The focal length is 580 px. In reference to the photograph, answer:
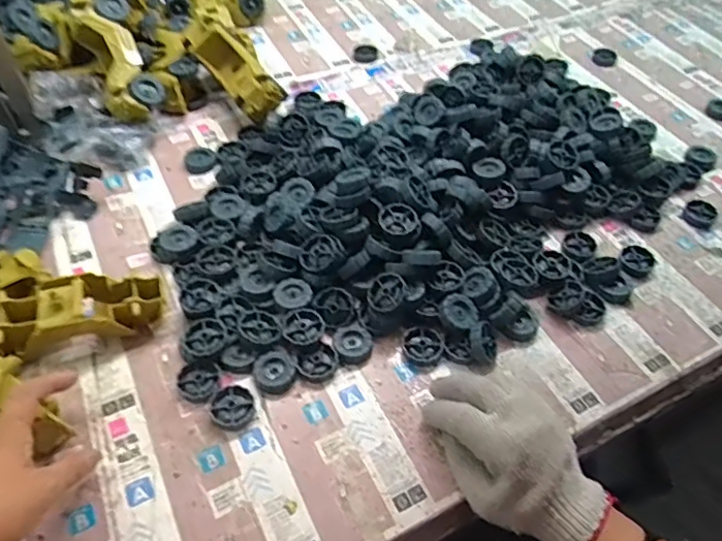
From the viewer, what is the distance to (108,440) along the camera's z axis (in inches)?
19.98

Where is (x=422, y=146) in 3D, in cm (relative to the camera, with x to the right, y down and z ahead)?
(7.5, -14.9, 69.0)

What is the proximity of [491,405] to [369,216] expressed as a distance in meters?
0.246

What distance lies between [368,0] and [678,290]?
0.705 metres

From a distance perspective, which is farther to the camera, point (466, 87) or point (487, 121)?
point (466, 87)

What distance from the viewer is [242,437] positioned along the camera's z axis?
1.679 feet

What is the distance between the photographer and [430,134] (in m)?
0.687

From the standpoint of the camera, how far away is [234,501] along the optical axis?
0.478 m

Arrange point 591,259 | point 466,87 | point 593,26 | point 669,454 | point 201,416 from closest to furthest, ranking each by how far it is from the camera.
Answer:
1. point 201,416
2. point 591,259
3. point 466,87
4. point 593,26
5. point 669,454

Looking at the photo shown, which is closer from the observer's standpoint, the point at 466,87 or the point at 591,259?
the point at 591,259

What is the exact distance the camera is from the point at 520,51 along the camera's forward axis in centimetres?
90.7

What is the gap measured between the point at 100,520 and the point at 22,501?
0.091 meters

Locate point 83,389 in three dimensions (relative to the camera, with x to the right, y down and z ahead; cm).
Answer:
(-25.0, 10.8, 53.6)

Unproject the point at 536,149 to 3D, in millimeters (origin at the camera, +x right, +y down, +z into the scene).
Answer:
(211, -146, 685)

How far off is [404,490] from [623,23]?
82.4cm

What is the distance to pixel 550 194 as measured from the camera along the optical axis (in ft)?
2.194

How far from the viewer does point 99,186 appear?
68.6 centimetres

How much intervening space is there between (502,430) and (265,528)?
203 millimetres

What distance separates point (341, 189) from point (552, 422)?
318 millimetres

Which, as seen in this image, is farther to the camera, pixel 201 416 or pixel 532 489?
pixel 201 416

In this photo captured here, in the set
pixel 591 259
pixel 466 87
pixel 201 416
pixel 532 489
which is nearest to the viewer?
pixel 532 489

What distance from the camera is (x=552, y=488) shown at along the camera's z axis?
0.448 m

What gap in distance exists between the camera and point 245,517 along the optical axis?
47.0cm
